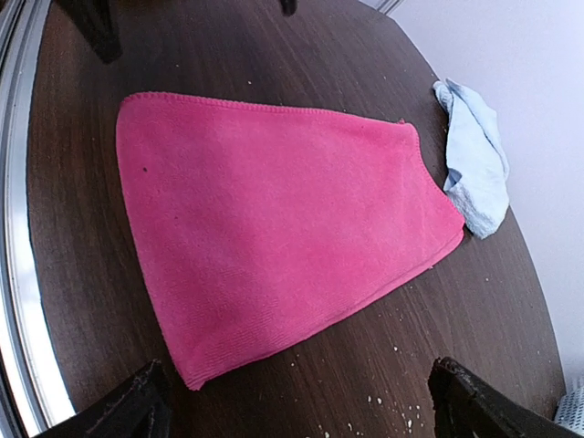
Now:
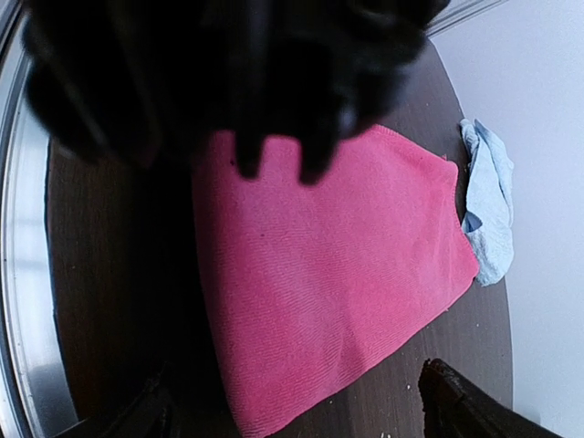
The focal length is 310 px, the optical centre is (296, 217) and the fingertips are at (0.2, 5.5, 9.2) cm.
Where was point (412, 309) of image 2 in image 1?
[368, 268]
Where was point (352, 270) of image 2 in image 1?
[282, 237]
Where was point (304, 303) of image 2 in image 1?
[228, 269]
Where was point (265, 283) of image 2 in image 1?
[184, 254]
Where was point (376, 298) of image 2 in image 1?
[318, 261]
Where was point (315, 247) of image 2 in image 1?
[235, 223]
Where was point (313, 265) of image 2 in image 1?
[234, 237]
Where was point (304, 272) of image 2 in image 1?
[224, 243]
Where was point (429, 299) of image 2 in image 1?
[390, 256]
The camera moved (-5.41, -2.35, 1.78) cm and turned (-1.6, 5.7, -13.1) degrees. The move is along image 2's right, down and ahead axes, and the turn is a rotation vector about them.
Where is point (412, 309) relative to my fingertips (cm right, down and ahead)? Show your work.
In image 1: (368, 268)
Lens distortion: too large to triangulate
Estimated depth ≈ 18.1 cm
Right of the camera ≈ 7.4 cm
Down from the camera ≈ 5.9 cm
Offset = (right, down, depth) − fingertips = (7.4, 5.9, 18.1) − (0.2, 5.5, 9.2) = (7.2, 0.4, 8.9) cm
Between the fingers? no
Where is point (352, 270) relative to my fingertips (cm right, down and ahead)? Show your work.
In image 1: (282, 237)
Lens distortion: small
With the camera's turn undone = (282, 237) rotated by (1.6, -5.7, 13.1) degrees = (248, 221)
Parallax in x = 248 − 352 = -104 px
Pixels from centre = 248 − 296 = -48 px
Depth = (focal length × move right − pixels from centre × move ahead) ÷ parallax = (310 × (-5.41) − (-48) × 1.78) ÷ (-104) = (-1677.1 − (-85.44)) ÷ (-104) = -1591.66 ÷ (-104) = 15.3 cm
Right of the camera = (x − centre x) × depth ÷ focal length = (352 − 296) × 15.3 ÷ 310 = 2.8 cm
Down from the camera = (y − centre y) × depth ÷ focal length = (270 − 217) × 15.3 ÷ 310 = 2.6 cm
Offset = (right, down, depth) − fingertips = (2.8, 2.6, 15.3) − (0.2, 5.5, 9.2) = (2.6, -2.9, 6.1) cm
Between the fingers? no
